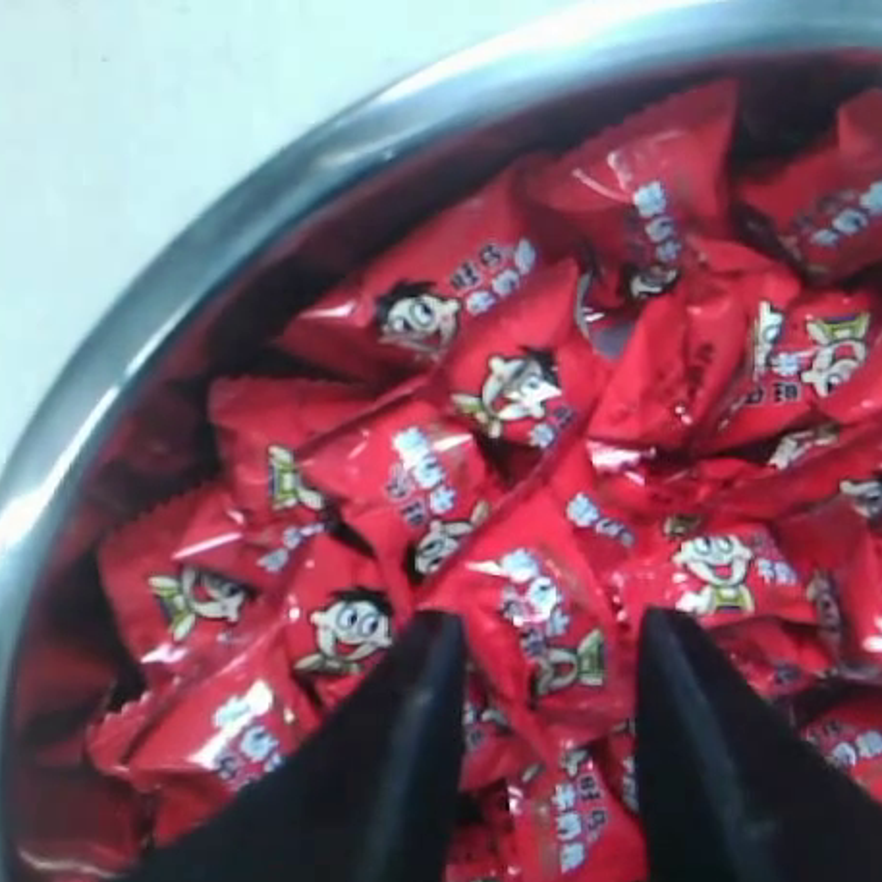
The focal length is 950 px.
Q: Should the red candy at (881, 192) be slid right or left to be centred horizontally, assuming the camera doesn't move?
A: Left.
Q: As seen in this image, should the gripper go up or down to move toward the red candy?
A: Up.
